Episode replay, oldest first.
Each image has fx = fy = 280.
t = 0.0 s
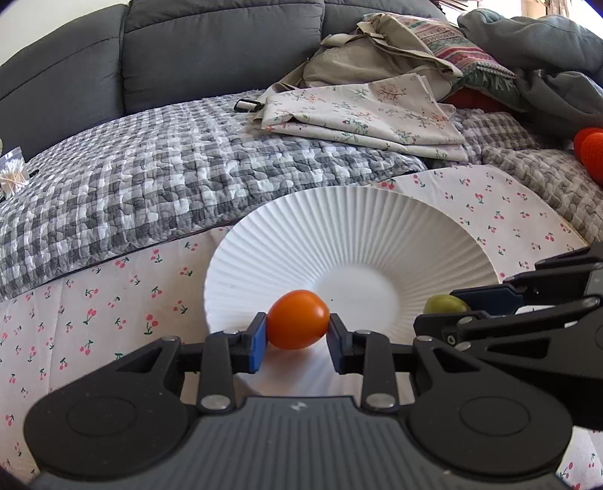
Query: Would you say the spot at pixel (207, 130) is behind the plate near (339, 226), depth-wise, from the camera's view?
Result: yes
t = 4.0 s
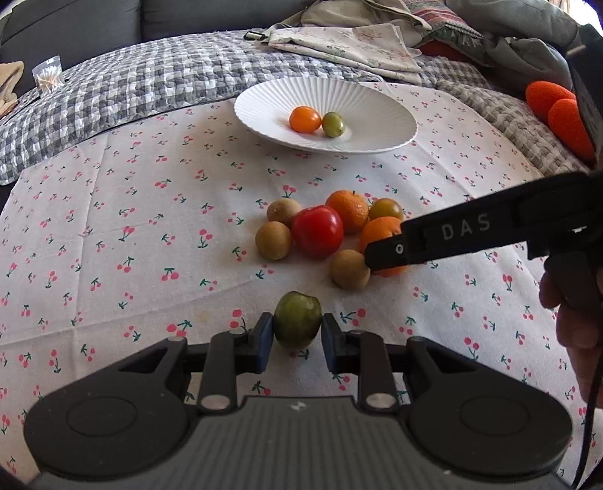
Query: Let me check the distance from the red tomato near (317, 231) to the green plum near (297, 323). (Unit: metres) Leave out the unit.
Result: 0.076
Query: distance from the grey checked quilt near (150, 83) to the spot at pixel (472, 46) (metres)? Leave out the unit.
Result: 0.785
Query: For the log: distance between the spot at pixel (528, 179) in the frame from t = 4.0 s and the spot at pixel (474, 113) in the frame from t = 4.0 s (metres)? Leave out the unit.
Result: 0.169
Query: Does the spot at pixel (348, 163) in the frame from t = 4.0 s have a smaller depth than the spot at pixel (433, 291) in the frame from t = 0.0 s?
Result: no
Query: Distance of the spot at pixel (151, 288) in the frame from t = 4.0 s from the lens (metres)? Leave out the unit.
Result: 0.190
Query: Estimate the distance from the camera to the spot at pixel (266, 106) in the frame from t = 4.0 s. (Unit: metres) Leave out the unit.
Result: 0.316
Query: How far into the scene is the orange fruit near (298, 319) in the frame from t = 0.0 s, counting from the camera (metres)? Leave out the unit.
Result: 0.142
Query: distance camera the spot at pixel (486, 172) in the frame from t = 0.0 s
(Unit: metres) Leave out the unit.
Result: 0.331
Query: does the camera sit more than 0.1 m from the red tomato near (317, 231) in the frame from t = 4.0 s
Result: yes
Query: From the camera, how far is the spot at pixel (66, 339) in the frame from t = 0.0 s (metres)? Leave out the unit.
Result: 0.189
